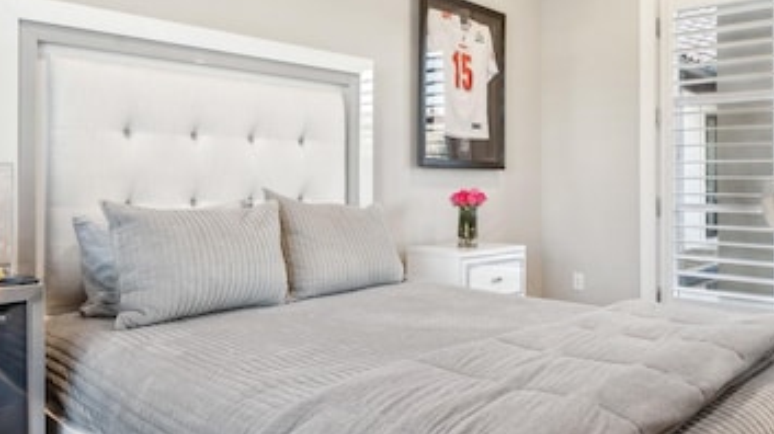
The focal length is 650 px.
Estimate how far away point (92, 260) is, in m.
1.969
